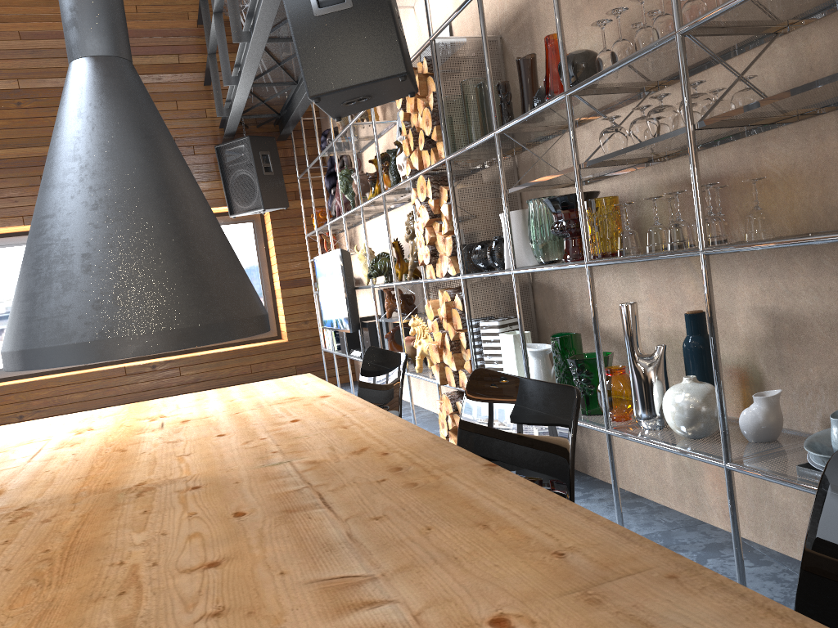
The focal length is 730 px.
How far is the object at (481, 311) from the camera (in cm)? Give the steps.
Edge pixels: (444, 304), (514, 306)
Real size ≈ 35.8 cm
Apparent size = √((514 - 444)² + (306 - 304)²) = 70 px
Depth = focal length × real size / apparent size = 730 × 35.8 / 70 = 373.3 cm
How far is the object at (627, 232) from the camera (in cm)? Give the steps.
Edge pixels: (629, 201), (629, 256)
Real size ≈ 17.8 cm
Apparent size = 256 - 201 = 55 px
Depth = focal length × real size / apparent size = 730 × 17.8 / 55 = 236.3 cm
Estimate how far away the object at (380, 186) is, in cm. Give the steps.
Edge pixels: (367, 199), (398, 181)
Real size ≈ 25.0 cm
Apparent size = √((398 - 367)² + (199 - 181)²) = 36 px
Depth = focal length × real size / apparent size = 730 × 25.0 / 36 = 506.9 cm
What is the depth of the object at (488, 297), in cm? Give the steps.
Edge pixels: (468, 300), (514, 300)
Real size ≈ 23.4 cm
Apparent size = 514 - 468 = 46 px
Depth = focal length × real size / apparent size = 730 × 23.4 / 46 = 371.3 cm
